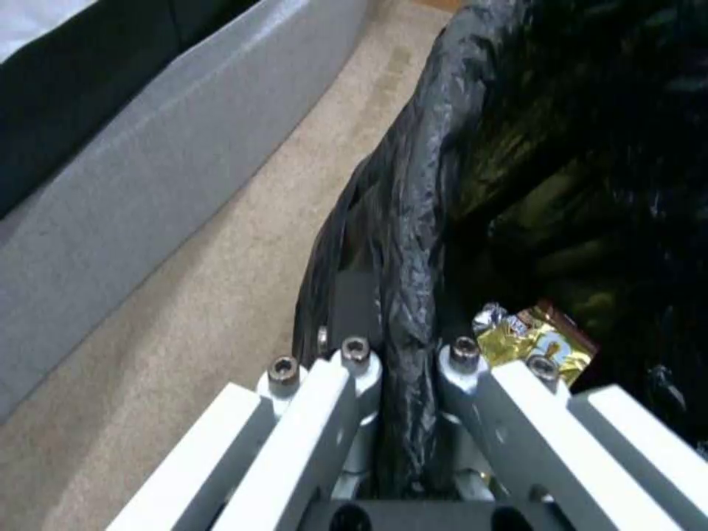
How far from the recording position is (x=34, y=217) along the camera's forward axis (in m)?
0.34

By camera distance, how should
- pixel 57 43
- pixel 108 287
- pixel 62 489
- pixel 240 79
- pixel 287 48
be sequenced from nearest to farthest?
pixel 57 43, pixel 62 489, pixel 108 287, pixel 240 79, pixel 287 48

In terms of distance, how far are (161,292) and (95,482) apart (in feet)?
0.62

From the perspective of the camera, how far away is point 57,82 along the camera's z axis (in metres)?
0.31

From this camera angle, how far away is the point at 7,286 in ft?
1.14

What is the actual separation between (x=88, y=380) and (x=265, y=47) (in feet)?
1.33

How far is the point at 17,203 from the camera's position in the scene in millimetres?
326

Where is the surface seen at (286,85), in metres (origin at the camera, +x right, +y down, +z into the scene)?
(-0.113, -0.227, 0.605)

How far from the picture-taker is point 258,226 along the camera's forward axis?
0.57m

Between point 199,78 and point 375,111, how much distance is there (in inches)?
14.60

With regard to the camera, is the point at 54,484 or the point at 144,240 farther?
the point at 144,240

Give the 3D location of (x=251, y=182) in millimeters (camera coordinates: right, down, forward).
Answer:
(-175, -105, 613)

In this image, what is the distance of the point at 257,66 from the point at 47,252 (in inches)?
12.46

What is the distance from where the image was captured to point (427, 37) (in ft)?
2.92

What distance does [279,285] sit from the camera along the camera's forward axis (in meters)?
0.52

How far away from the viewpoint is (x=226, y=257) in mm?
538

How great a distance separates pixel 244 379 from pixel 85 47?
305mm

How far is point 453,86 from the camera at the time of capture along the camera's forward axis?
0.394 ft

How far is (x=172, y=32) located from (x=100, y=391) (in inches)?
13.25

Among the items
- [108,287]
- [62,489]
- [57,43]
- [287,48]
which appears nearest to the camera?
[57,43]

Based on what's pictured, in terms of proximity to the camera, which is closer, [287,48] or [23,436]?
[23,436]

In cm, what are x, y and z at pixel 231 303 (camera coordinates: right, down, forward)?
(-17.1, 4.1, 50.2)

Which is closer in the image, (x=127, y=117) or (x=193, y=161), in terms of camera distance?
(x=127, y=117)
